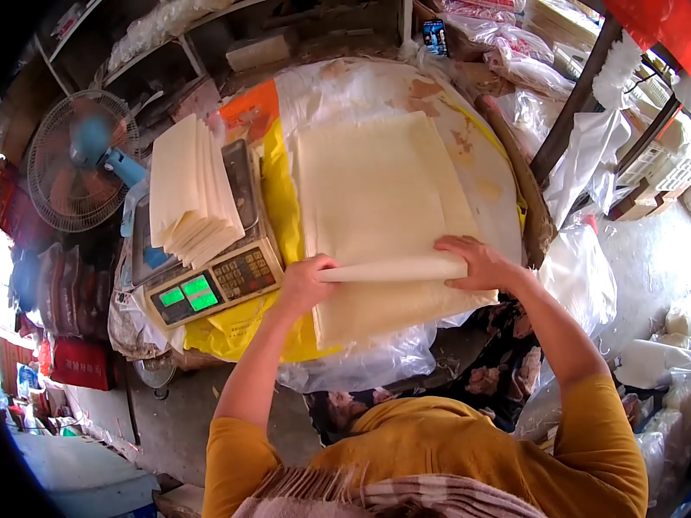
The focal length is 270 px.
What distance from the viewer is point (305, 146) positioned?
58.3 centimetres

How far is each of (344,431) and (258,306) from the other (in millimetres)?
305

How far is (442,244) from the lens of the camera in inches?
16.93

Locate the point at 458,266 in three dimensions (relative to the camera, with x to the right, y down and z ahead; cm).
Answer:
(17.4, 1.2, 38.7)

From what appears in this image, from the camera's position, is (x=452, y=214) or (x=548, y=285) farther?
(x=548, y=285)

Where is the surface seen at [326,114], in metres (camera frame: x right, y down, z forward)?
(-0.057, -0.363, 0.601)

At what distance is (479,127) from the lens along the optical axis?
0.55 m

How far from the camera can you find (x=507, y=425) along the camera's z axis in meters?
0.41

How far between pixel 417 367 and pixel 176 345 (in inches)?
21.44

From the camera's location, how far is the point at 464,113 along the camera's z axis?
58.7 centimetres

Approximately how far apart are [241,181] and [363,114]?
348mm

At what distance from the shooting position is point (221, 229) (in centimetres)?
38.7

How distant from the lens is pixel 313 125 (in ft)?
1.96

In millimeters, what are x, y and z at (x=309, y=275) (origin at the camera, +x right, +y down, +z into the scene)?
(-53, 25, 388)

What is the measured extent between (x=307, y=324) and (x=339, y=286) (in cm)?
9.3

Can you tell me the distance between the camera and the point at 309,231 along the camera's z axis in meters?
0.52

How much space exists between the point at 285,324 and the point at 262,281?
0.425ft

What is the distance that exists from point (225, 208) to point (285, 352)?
0.895ft

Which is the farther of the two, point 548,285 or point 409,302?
point 548,285

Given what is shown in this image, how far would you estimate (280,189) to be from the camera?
537 mm
